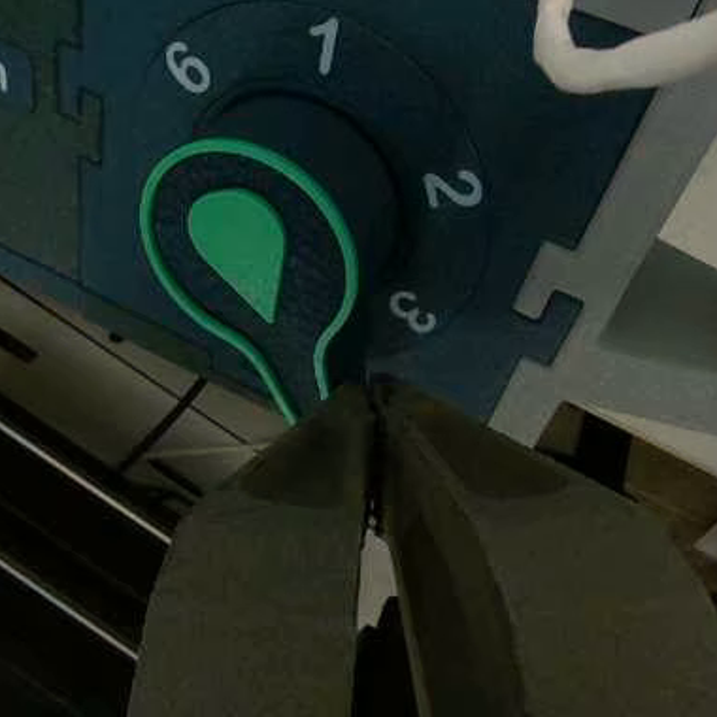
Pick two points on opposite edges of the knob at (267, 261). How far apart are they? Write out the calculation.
True size: about 4.5 cm
Edge pixels: (201, 326), (378, 155)
Size in the image = sqrt((378 - 201)^2 + (326 - 155)^2) = 246 px
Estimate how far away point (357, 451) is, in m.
0.104
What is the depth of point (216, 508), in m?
0.086
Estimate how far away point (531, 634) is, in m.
0.070
